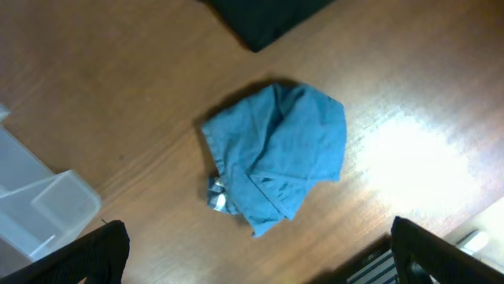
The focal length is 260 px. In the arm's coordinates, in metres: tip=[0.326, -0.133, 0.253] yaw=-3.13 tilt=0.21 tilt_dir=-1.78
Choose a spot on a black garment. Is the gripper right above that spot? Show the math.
Black garment: at (261, 19)
Going straight down, the gripper lands at: (242, 127)
Error right in the picture ≈ 0.023 m
Error up in the picture ≈ 0.129 m
Picture right, in the arm's axes = (cos(yaw), sin(yaw)) = (cos(-3.13), sin(-3.13)) = (-1.000, -0.012)
Picture up, in the arm's axes = (-sin(yaw), cos(yaw)) = (0.012, -1.000)
Move = error right × picture right + error up × picture up = 0.023 × (-1.000, -0.012) + 0.129 × (0.012, -1.000) = (-0.021, -0.129) m
Goal = tip + move = (0.326, -0.133) + (-0.021, -0.129) = (0.305, -0.262) m
Distance to move = √((-0.021)² + (-0.129)²) = 0.131 m
Lined up (within 0.02 m)? 0.131 ≥ 0.02, so no
